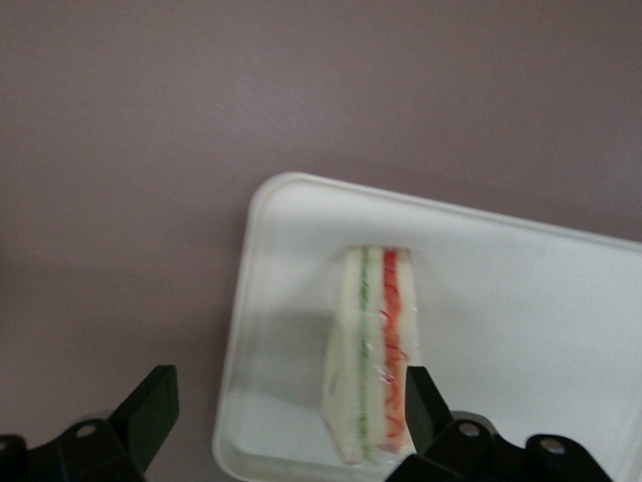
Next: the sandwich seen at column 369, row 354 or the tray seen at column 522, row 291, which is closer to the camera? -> The sandwich, I think.
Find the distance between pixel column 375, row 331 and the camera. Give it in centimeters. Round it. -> The camera is 26 centimeters from pixel column 375, row 331.
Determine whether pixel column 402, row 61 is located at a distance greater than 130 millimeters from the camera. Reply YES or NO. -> YES
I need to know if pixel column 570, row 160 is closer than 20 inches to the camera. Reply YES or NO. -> YES
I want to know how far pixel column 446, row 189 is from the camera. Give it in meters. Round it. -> 0.29 meters or so.
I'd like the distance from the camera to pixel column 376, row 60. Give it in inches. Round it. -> Its depth is about 11 inches.
